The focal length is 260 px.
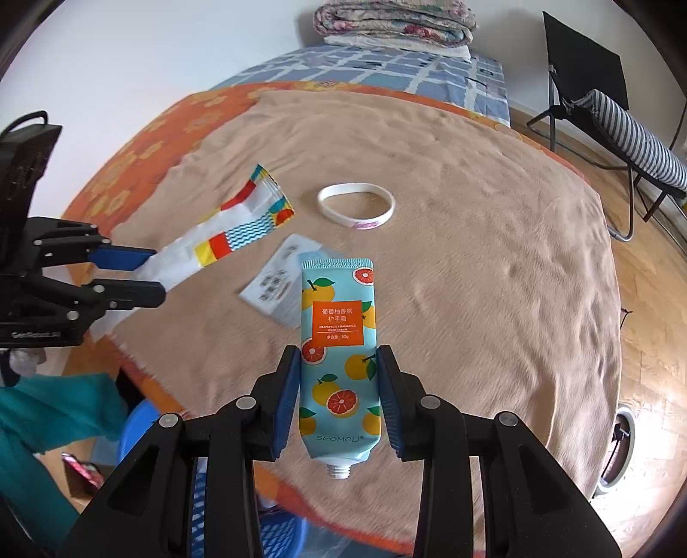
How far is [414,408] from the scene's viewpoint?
75 mm

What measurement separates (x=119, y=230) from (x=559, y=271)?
0.557m

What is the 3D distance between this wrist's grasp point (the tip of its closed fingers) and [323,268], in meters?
0.046

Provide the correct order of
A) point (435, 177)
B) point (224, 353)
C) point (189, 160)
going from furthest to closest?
point (189, 160)
point (435, 177)
point (224, 353)

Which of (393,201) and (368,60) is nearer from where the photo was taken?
(393,201)

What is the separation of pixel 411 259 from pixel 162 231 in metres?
0.280

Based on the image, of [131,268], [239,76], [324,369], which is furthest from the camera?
[239,76]

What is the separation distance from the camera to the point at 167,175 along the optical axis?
0.330 meters

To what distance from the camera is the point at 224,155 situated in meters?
0.324

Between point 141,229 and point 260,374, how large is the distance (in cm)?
26.0

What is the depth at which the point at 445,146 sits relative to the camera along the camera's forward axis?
29.9 centimetres

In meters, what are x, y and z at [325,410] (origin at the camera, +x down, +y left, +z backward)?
(0.053, 0.005, -0.104)

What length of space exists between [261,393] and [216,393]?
129mm

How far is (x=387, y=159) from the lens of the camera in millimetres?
286

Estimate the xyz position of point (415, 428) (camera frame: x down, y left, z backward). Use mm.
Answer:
(43, -24, -70)

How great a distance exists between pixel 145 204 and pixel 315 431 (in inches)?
15.47

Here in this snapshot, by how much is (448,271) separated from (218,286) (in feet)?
0.667

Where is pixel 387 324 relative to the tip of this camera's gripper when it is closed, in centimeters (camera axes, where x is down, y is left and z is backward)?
(-0.7, -3.6, -6.5)

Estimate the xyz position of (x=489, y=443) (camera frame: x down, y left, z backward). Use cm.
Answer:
(4.9, -4.7, -6.1)

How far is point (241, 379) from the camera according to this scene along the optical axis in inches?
7.29

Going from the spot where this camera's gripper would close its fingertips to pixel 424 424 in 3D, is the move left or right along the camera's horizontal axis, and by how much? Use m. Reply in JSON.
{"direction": "right", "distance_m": 0.025}

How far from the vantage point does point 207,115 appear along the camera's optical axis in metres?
0.470

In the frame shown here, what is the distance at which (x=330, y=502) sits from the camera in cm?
14.2

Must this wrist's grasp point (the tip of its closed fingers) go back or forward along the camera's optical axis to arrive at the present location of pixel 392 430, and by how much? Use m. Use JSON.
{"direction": "back", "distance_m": 0.050}

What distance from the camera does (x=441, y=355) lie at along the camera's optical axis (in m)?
0.180
